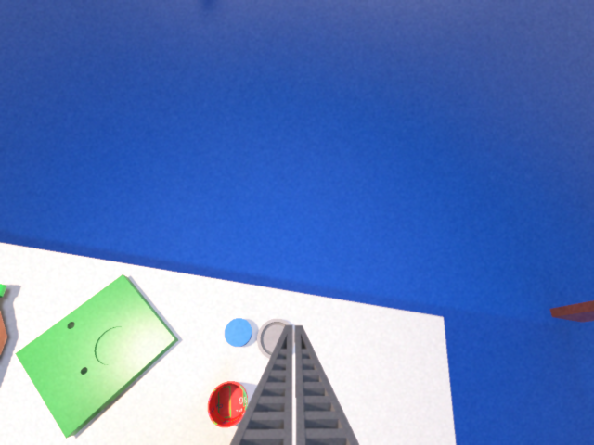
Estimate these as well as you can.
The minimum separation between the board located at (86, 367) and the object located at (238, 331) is 5.9 centimeters.
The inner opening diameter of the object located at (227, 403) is 4.0 centimeters.
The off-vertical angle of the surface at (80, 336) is 90°.
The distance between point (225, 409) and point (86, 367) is 17.0 centimeters.
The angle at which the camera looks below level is 63°.
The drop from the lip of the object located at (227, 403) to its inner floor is 3.1 centimeters.
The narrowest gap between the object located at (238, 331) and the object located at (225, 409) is 3.7 centimeters.
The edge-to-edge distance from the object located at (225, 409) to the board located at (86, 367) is 7.9 centimeters.
